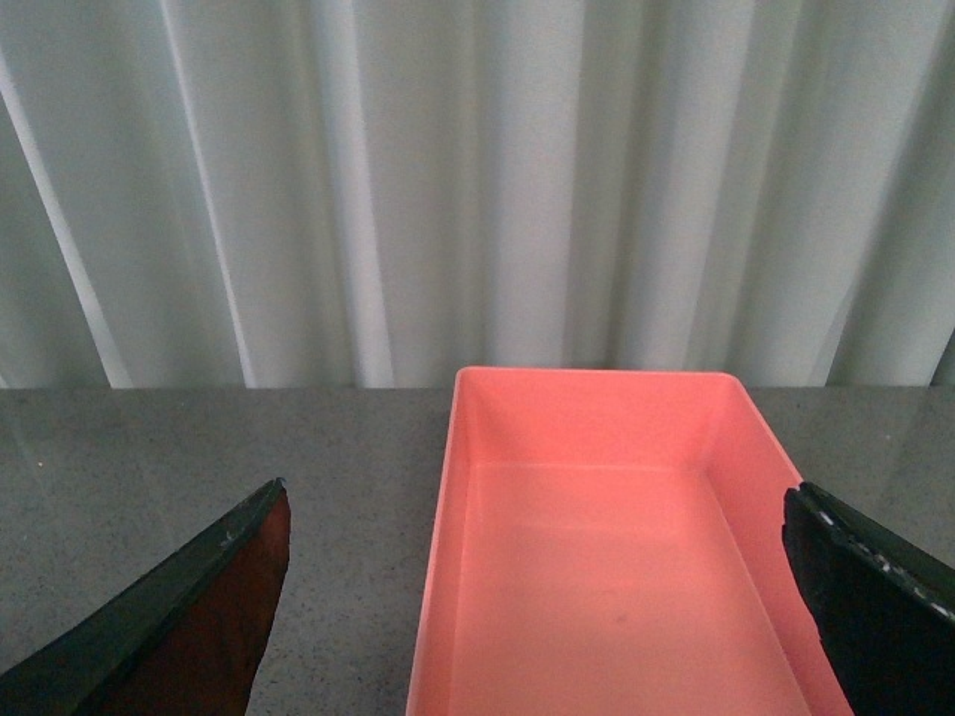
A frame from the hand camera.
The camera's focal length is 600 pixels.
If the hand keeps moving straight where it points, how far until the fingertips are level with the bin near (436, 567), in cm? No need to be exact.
16 cm
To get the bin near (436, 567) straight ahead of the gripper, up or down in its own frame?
down
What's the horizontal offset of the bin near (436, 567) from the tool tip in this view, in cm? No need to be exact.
left by 3 cm
